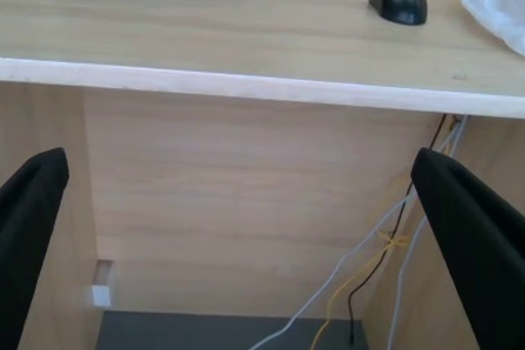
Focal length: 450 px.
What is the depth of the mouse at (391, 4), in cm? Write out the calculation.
Real size ≈ 5.8 cm
Edges: (371, 4), (426, 4)
Apparent size = 426 − 371 = 55 px
Depth = focal length × real size / apparent size = 450 × 5.8 / 55 = 47.5 cm
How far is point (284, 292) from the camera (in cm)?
123.0
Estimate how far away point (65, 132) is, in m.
0.76
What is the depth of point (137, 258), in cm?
114.8
